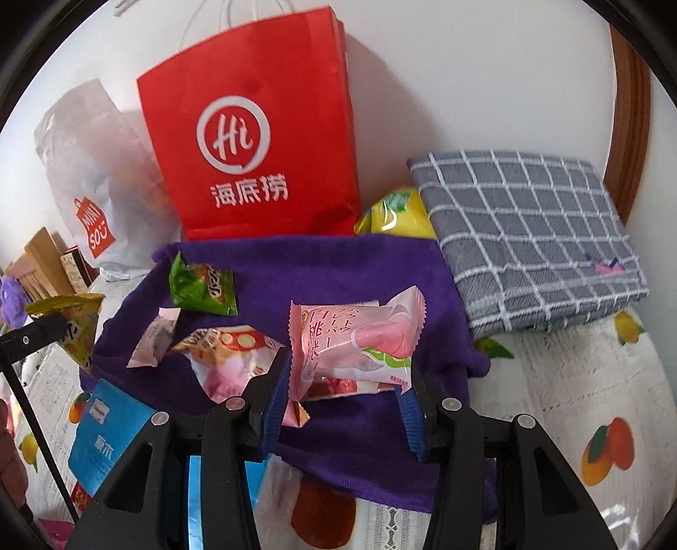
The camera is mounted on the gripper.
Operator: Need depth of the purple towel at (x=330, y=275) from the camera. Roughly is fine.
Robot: ~26 centimetres.
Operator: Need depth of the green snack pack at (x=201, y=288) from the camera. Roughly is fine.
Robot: ~23 centimetres.
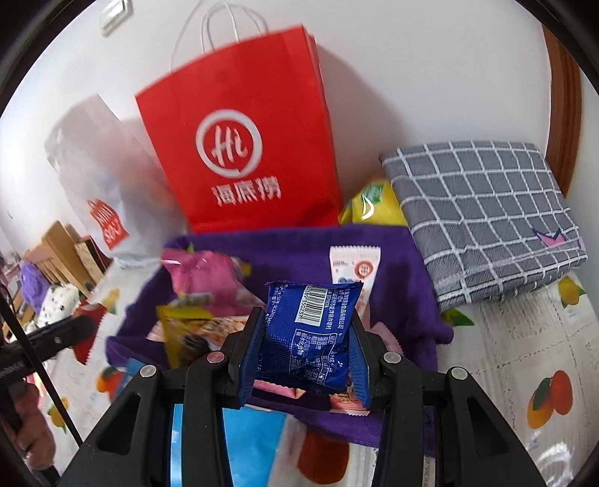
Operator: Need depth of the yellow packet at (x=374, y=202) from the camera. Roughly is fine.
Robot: ~28 centimetres.
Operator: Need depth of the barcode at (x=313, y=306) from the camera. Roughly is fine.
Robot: ~11 centimetres.
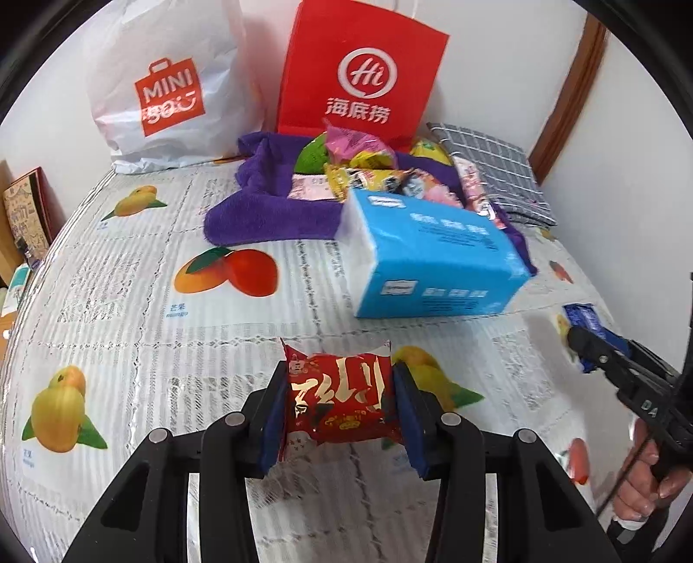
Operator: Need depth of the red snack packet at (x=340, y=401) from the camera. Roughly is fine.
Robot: ~10 centimetres.
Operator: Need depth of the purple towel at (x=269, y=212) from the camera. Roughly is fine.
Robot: ~20 centimetres.
